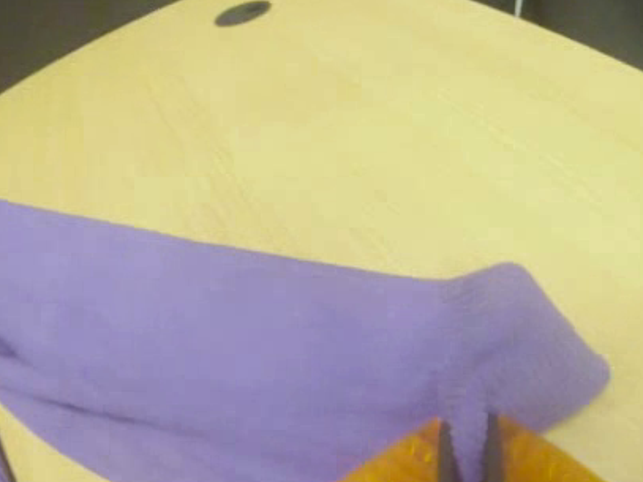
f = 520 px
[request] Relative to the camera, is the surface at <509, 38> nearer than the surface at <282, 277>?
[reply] no
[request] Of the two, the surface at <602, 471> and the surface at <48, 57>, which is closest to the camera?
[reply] the surface at <602, 471>
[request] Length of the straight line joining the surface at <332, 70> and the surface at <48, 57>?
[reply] About 38.5cm apart.
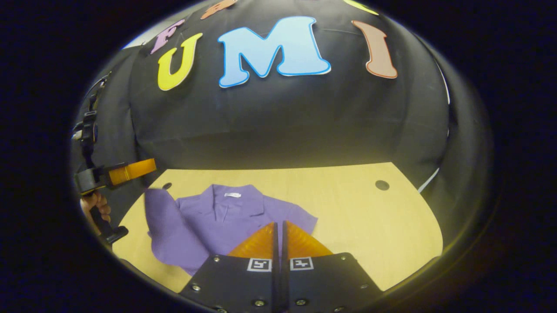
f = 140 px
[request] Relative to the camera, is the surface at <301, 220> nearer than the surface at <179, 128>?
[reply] yes
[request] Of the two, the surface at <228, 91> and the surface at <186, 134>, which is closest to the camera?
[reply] the surface at <228, 91>
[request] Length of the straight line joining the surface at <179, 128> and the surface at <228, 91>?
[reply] About 31.3cm apart.
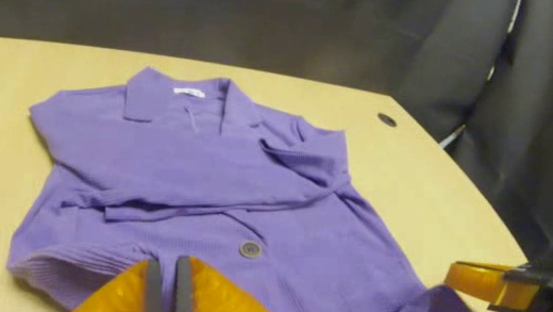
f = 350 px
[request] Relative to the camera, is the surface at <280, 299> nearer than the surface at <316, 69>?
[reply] yes
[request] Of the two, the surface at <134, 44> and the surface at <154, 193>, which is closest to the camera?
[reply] the surface at <154, 193>
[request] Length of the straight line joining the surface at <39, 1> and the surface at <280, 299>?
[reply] About 72.6cm apart.
